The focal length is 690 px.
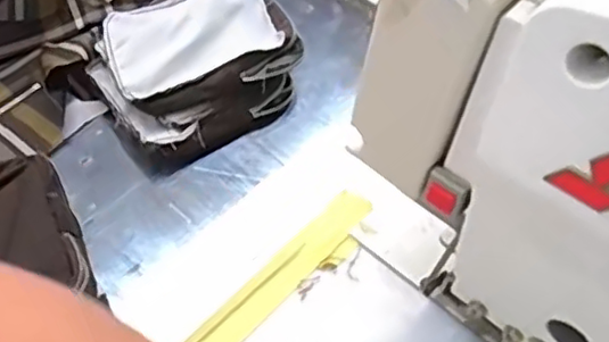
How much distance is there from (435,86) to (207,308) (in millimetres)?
208

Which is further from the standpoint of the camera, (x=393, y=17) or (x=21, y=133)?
(x=21, y=133)

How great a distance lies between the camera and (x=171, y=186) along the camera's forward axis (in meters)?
0.479

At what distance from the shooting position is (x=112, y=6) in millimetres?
542

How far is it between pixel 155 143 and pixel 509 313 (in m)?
0.244

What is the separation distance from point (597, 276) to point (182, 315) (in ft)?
0.752

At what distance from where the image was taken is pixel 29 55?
1.758 feet

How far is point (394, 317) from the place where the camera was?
43.1 centimetres

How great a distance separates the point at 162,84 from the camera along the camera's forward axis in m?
0.486

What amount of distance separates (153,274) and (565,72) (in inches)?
11.12

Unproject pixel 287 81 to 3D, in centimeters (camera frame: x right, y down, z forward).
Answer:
(-1.3, -6.8, 52.4)

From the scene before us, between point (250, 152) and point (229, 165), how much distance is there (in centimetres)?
1.9

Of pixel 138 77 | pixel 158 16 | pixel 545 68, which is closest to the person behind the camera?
pixel 545 68

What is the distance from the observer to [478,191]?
0.296 meters

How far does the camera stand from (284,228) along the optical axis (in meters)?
0.459

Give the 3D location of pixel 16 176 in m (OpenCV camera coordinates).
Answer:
(-0.191, 0.004, 0.441)

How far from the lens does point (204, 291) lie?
42.5cm

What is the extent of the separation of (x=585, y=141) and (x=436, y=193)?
3.29 inches

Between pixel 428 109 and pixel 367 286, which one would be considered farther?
pixel 367 286

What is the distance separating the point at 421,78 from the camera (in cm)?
28.6

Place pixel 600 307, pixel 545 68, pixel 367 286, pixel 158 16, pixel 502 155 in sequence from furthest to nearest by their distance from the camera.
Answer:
1. pixel 158 16
2. pixel 367 286
3. pixel 600 307
4. pixel 502 155
5. pixel 545 68

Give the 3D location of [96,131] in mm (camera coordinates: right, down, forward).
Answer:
(-154, -29, 499)

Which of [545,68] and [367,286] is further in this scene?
[367,286]
